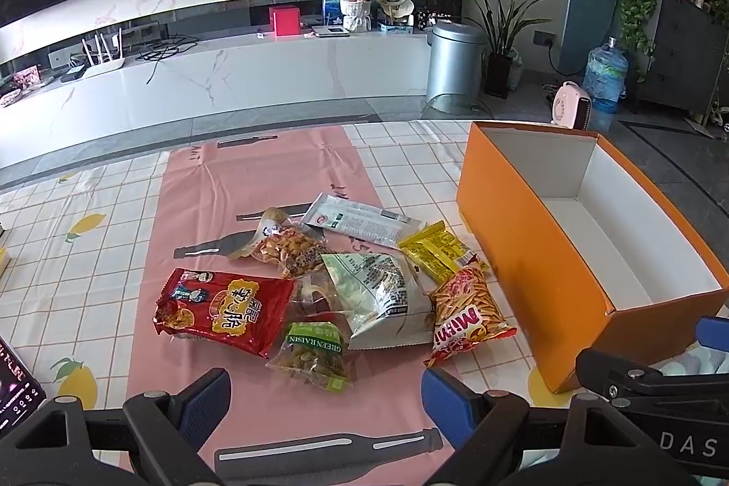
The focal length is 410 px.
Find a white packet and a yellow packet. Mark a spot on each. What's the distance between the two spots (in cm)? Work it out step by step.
White packet: at (379, 226), depth: about 47.9 cm
Yellow packet: at (437, 251), depth: about 44.2 cm
Difference across the image: about 6.8 cm
Depth difference = 47.9 - 44.2 = 3.7 cm
Total distance = sqrt(difference across the image^2 + depth difference^2) = sqrt(6.8^2 + 3.7^2) = 7.7 cm
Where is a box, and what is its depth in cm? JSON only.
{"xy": [641, 280], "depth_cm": 42.3}
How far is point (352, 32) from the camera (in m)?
1.708
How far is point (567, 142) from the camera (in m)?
0.478
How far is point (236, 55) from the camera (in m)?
1.601
